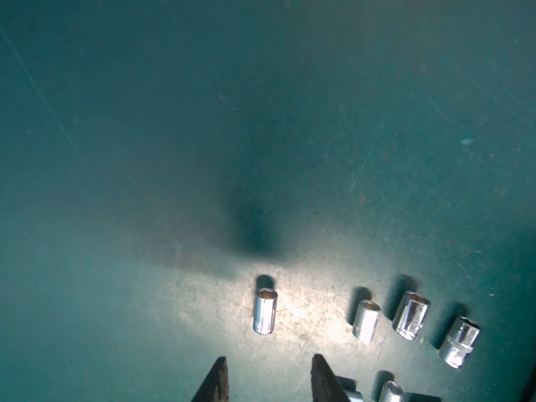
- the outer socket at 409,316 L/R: right
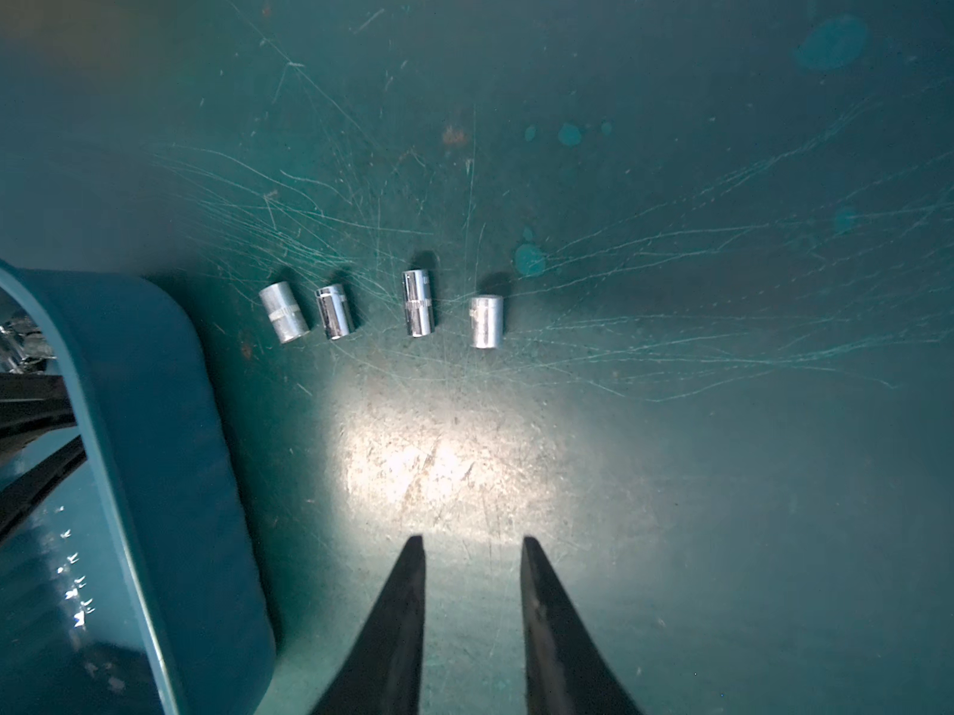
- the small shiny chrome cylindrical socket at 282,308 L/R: left
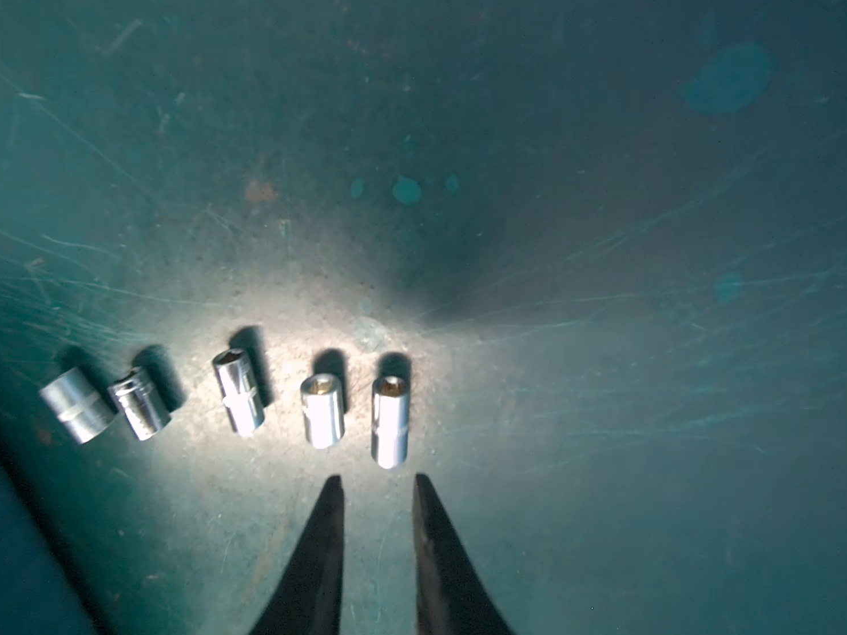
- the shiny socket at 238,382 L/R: left
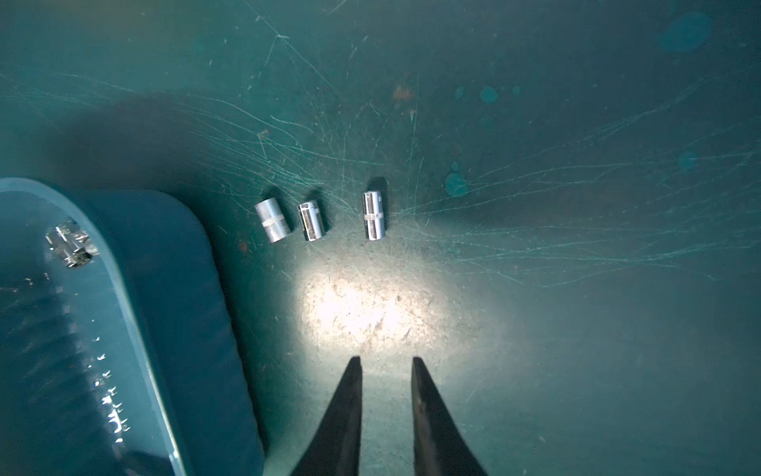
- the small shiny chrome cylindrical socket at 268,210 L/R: left
